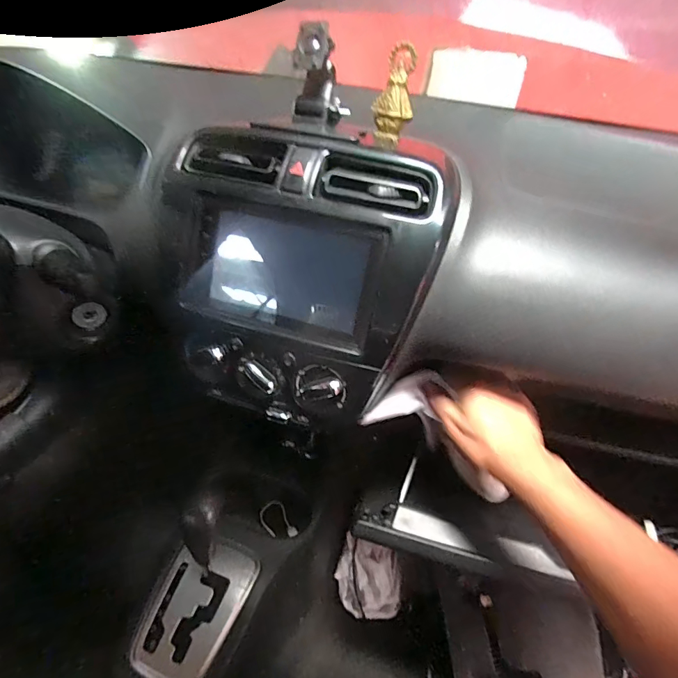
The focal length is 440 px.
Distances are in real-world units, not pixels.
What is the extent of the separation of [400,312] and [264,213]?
159 millimetres

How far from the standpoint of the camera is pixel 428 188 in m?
0.384

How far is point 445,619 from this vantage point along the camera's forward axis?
72.9 centimetres

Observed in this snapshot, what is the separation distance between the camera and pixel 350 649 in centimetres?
75.1

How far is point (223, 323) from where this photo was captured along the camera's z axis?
0.440 m

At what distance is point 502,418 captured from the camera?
0.426 metres

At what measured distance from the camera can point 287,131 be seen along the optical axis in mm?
423

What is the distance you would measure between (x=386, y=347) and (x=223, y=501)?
38.0cm

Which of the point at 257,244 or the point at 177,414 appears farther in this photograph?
the point at 177,414

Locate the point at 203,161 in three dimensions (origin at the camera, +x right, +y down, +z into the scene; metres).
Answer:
(-0.133, -0.174, 0.428)

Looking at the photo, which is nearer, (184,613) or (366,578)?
(184,613)

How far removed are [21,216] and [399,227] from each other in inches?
16.68

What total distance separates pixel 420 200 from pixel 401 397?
8.16 inches

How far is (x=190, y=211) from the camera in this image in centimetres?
42.8

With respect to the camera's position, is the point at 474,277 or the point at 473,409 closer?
the point at 474,277

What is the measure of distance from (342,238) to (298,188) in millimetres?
62

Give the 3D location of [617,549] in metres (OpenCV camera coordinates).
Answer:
(0.213, 0.161, 0.333)

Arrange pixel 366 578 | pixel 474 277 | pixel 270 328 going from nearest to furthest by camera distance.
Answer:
pixel 474 277, pixel 270 328, pixel 366 578

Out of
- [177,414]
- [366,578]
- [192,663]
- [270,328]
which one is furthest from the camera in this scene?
[366,578]

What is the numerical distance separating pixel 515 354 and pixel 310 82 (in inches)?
13.07

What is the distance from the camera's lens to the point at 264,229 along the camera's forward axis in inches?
16.32

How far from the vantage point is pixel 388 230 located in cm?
38.2

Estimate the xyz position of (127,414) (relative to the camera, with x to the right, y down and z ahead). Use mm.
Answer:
(-283, 101, 585)
